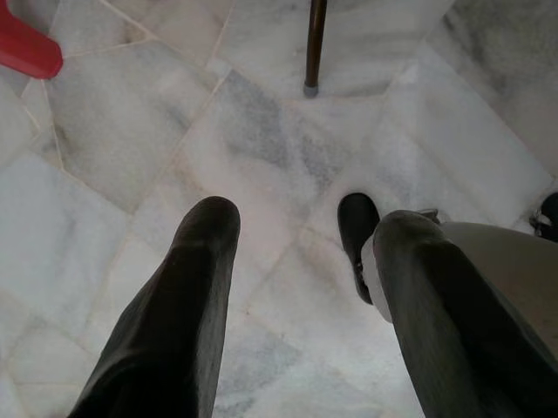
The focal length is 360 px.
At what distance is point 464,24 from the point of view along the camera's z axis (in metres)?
0.595

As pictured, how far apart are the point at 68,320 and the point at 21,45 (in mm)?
514

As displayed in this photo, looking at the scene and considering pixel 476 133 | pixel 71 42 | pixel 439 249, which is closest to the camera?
pixel 439 249

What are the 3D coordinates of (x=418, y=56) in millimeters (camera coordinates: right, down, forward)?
(236, -261, 604)

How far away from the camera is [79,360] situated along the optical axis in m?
0.720

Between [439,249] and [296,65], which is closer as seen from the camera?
[439,249]

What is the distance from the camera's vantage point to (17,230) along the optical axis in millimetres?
710

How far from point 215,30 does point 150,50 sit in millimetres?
127

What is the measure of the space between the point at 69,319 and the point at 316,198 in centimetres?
55.0

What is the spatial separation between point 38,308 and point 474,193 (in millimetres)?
865

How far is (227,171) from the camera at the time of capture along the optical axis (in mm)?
649

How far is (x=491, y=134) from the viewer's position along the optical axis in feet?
1.970

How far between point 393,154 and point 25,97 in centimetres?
70.1

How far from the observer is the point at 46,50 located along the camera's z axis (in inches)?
24.91

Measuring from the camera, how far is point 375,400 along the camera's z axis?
2.138 feet

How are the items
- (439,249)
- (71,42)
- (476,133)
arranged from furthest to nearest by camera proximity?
(71,42) → (476,133) → (439,249)

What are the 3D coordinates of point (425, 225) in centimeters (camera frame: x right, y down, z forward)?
(3.6, 0.4, 8.8)

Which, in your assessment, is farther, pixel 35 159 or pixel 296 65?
pixel 35 159

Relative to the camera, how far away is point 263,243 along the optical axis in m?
0.652

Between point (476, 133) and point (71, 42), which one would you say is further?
point (71, 42)

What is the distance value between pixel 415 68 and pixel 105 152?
58.3 cm

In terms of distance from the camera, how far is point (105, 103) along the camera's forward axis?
664 mm

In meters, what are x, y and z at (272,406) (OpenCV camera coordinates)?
(-0.016, 0.379, 0.678)
